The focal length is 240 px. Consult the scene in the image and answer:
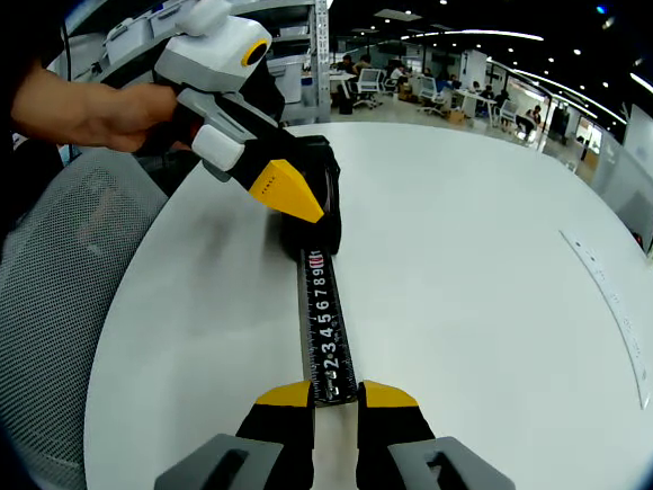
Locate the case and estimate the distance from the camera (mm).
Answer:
(318,197), 178 mm

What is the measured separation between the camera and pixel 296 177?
15.6 cm

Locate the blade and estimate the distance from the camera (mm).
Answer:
(325, 332), 129 mm

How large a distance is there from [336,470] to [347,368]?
62mm

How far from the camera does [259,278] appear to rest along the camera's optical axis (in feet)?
0.62

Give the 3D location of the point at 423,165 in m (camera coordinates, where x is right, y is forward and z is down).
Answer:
(0.152, 0.342, -0.130)

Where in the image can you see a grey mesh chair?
(53, 317)

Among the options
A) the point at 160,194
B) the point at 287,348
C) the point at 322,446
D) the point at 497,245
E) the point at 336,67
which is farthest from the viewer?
the point at 336,67

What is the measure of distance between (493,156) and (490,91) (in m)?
5.17

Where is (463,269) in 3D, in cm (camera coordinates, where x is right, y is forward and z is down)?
(12.0, 18.5, 2.0)

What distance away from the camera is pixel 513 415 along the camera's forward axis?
0.295 ft

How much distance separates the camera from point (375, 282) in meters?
0.18

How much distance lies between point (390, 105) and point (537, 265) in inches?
187.32

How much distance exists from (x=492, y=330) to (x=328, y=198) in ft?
0.53

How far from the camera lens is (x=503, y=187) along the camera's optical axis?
305 mm

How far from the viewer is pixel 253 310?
16.6 cm

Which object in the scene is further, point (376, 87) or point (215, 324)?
point (376, 87)

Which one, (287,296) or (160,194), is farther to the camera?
(160,194)

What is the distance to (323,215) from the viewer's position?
0.18 meters

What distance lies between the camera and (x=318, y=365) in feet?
0.37
